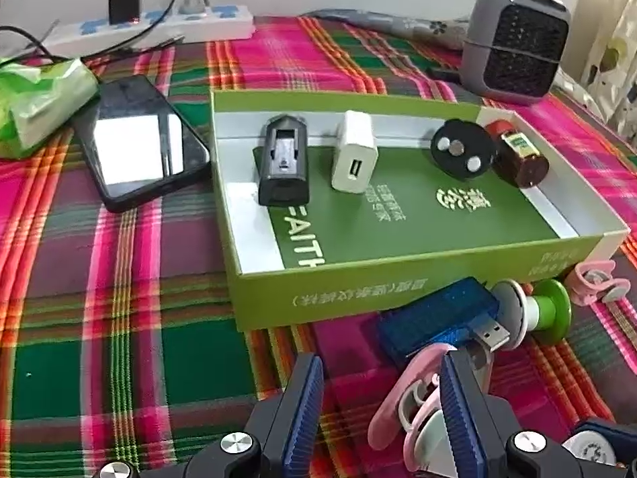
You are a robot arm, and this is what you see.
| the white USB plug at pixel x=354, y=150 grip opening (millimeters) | 24 |
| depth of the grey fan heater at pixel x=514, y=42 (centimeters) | 36.6 |
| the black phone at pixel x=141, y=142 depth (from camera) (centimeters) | 23.0 |
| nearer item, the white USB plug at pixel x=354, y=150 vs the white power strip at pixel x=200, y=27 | white USB plug |
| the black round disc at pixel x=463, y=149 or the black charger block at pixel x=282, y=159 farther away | black round disc |
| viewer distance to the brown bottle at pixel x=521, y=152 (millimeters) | 283 |
